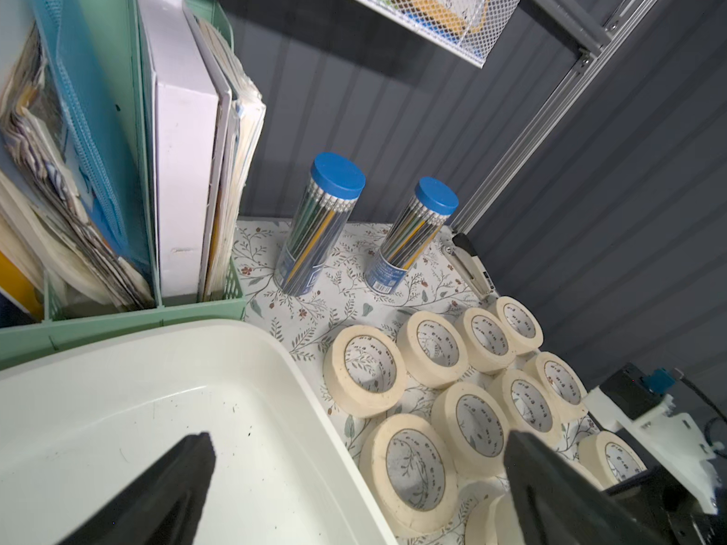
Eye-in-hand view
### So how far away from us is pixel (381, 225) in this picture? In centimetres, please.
72

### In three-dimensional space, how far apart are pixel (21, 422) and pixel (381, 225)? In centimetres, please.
61

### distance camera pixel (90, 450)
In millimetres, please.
274

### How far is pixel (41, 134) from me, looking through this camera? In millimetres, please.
196

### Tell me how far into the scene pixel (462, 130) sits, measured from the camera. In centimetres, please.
65

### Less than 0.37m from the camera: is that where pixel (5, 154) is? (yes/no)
yes

